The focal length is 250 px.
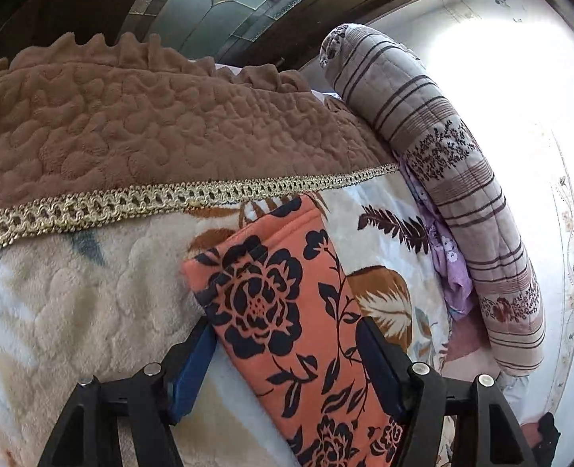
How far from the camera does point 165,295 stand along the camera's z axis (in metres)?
0.098

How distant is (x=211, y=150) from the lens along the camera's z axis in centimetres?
14.6

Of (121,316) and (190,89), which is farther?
(190,89)

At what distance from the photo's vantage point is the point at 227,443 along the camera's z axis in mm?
87

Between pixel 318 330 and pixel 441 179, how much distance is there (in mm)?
291

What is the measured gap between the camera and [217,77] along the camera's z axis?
0.168 metres

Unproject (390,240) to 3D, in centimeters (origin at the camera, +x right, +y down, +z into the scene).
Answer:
(14.0, 0.7, 31.2)

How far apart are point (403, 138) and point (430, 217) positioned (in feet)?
0.487

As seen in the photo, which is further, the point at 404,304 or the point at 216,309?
the point at 404,304

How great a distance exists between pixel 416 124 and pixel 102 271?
37.2cm

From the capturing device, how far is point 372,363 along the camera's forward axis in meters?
0.088

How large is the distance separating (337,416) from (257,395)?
7.4 centimetres

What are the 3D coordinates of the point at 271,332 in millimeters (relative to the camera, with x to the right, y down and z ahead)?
(-9, 55, 129)

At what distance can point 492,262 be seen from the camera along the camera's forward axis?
0.273 meters

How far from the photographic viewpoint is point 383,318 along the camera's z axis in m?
0.238

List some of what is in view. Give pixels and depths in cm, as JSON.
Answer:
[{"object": "orange floral garment", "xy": [287, 321], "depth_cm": 14.0}]

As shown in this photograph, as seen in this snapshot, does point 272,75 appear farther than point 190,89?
Yes

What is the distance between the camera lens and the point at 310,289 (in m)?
0.162
